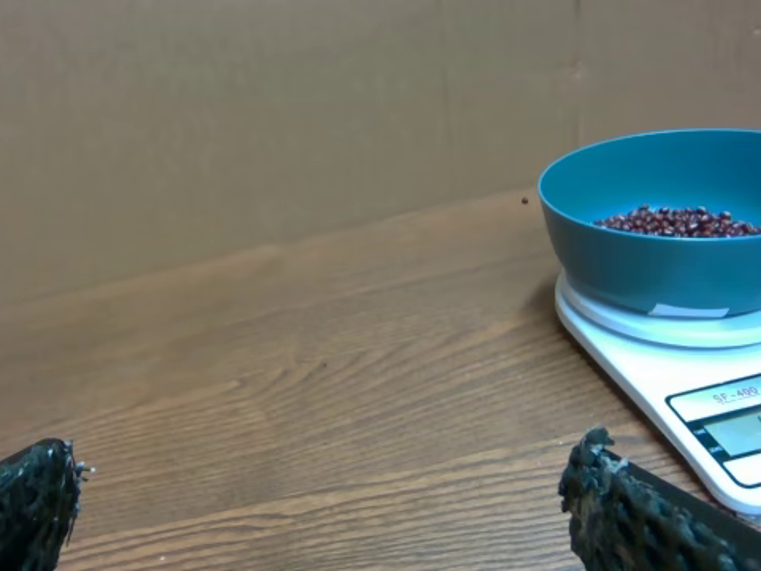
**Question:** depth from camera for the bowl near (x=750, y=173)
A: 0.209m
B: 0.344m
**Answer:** B

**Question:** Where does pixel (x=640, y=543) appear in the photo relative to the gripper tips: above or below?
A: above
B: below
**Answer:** B

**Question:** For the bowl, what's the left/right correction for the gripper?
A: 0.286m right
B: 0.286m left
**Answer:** A

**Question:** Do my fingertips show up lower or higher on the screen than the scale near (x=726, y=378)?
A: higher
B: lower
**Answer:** B

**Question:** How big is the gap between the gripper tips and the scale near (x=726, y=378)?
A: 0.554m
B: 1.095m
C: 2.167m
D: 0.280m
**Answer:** D

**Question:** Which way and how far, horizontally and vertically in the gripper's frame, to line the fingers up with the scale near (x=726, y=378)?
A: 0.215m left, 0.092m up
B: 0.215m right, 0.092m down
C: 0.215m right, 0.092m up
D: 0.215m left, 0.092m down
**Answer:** B

